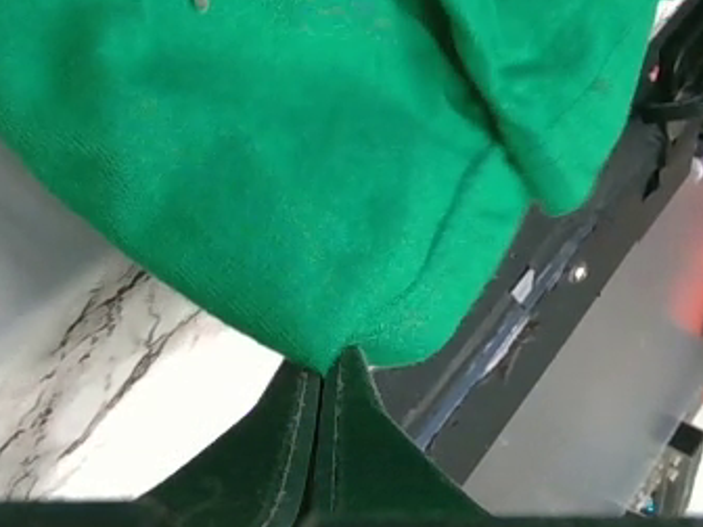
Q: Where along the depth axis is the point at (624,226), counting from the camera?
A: approx. 41.5 cm
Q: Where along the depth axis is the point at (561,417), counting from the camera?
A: approx. 45.7 cm
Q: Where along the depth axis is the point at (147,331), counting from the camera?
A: approx. 18.0 cm
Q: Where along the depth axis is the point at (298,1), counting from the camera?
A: approx. 16.1 cm
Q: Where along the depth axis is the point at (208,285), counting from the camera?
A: approx. 14.1 cm
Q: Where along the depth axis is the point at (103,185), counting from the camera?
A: approx. 13.1 cm
